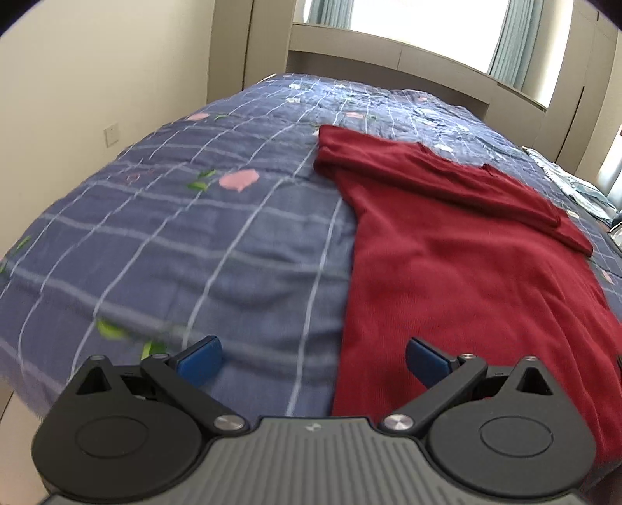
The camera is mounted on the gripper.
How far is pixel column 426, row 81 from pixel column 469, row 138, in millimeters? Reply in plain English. It's about 1279 mm.
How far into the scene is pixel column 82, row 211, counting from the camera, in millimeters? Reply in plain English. That's 209 mm.
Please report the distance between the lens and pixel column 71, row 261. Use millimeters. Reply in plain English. It's roughly 161 mm from the lens.
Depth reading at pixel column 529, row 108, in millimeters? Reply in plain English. 1351 mm, roughly.
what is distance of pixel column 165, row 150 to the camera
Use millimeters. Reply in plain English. I'd say 323 mm.
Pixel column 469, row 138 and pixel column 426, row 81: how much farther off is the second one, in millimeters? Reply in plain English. Around 860 mm deeper.
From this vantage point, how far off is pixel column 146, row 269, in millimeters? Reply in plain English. That's 172 mm.
